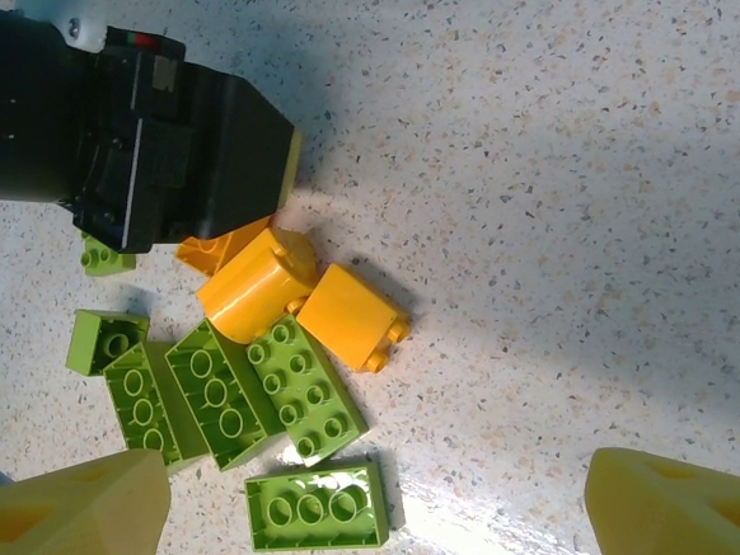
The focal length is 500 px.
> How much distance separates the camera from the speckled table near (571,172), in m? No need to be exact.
Approx. 0.19 metres.
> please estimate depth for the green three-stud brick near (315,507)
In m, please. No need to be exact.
Approx. 0.21 metres.
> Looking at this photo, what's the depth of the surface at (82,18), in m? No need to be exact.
Approx. 0.15 metres.
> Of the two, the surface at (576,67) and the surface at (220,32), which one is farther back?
The surface at (220,32).
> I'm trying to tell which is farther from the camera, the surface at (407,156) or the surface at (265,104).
The surface at (407,156).
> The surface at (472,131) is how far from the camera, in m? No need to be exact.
Approx. 0.21 metres.
